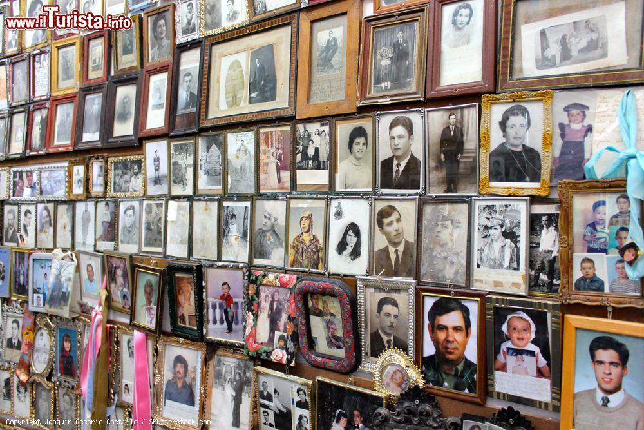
1. Compute the norm of the vector from the photograph of man in suit at (449, 347) to the point at (514, 183). Answer in a sentence.
The real-world distance between the photograph of man in suit at (449, 347) and the point at (514, 183) is approximately 28.7 cm.
2. Depth of the photo of man in dark suit with tie at (451, 152) from the viewer? Answer in a sentence.
By my estimate, the photo of man in dark suit with tie at (451, 152) is 109.9 cm from the camera.
3. Judge whether the sepia toned photograph at (453, 149) lies more than 200 cm away from the camera.
No.
